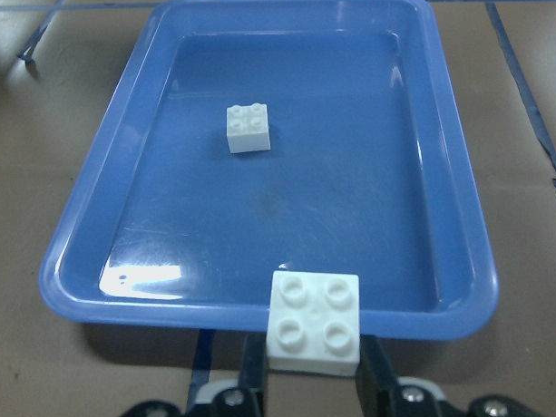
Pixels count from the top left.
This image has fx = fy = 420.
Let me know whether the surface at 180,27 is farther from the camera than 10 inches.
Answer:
yes
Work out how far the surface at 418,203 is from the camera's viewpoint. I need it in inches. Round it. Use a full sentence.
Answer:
In this image, the depth of the surface at 418,203 is roughly 11 inches.
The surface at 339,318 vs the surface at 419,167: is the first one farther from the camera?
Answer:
no
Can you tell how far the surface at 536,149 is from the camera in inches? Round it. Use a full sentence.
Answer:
From the lens, the surface at 536,149 is about 12 inches away.
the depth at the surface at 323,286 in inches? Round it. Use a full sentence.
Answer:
By my estimate, the surface at 323,286 is 6 inches from the camera.
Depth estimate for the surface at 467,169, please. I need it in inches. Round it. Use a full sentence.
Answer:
Relative to the camera, the surface at 467,169 sits at a depth of 10 inches.
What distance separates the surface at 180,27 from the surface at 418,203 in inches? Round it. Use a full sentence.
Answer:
Measured point to point, the surface at 180,27 and the surface at 418,203 are 11 inches apart.
